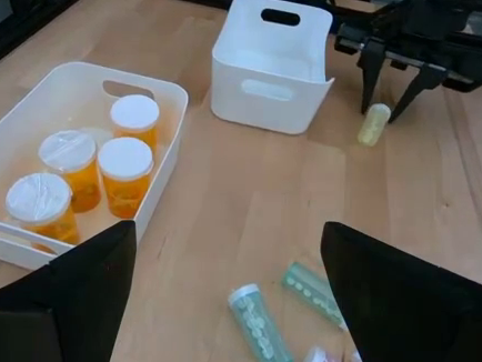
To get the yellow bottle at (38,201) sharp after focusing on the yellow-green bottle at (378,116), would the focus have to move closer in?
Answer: yes
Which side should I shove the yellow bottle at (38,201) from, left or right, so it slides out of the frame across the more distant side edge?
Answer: left
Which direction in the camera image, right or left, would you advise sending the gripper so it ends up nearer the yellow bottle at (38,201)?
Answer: left
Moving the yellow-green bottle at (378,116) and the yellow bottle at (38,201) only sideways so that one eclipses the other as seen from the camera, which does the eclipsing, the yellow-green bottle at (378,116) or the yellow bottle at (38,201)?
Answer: the yellow bottle
